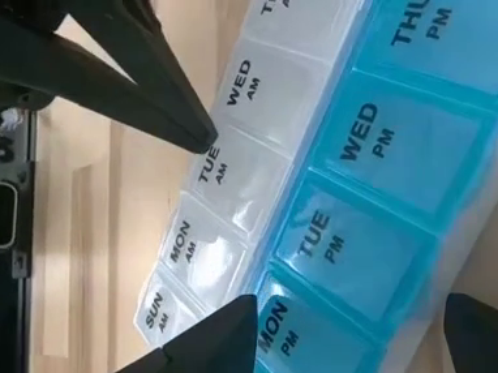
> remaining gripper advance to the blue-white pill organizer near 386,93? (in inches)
0.7 in
